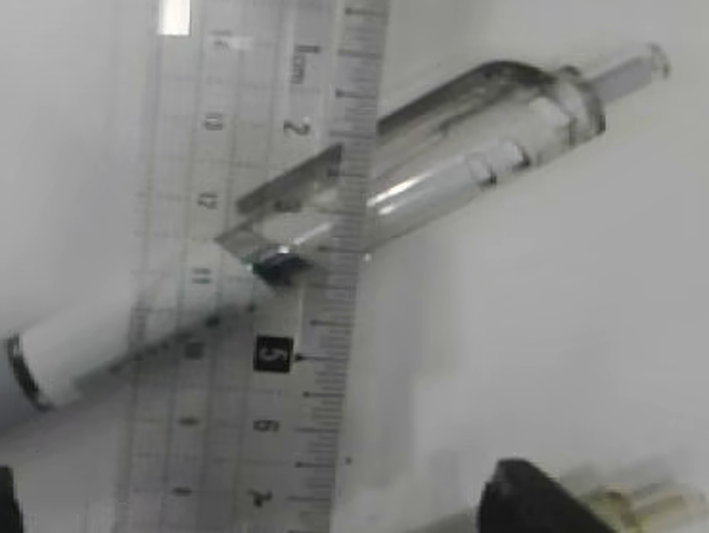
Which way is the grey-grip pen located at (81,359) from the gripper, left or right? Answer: left
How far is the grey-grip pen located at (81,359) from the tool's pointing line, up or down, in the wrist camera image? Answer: 1.3 centimetres up
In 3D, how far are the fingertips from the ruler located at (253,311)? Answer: 2.4 centimetres
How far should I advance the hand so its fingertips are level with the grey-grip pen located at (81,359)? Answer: 1.2 centimetres
